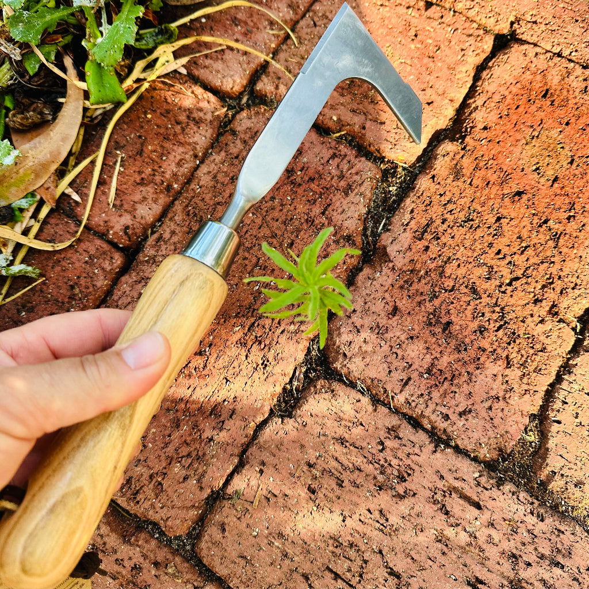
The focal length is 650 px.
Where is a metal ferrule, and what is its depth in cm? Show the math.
Location: (214, 246)
Edges: (196, 232), (232, 262)
Apparent span = √((232 - 196)² + (262 - 232)²) = 47 px
Real span ≈ 2.1 cm
Depth = focal length × real span / apparent span = 650 × 2.1 / 47 = 29.0 cm
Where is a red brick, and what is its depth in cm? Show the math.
Location: (237, 330)
Edges: (160, 521), (310, 133)
Apparent span = √((310 - 160)² + (521 - 133)²) = 416 px
Real span ≈ 24.2 cm
Depth = focal length × real span / apparent span = 650 × 24.2 / 416 = 37.8 cm
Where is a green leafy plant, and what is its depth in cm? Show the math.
Location: (308, 287)
Edges: (295, 320), (326, 228)
Apparent span = √((326 - 295)² + (320 - 228)²) = 97 px
Real span ≈ 4.6 cm
Depth = focal length × real span / apparent span = 650 × 4.6 / 97 = 30.8 cm
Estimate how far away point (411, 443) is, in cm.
37.0
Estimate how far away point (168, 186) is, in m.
0.390
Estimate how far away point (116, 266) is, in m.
0.382
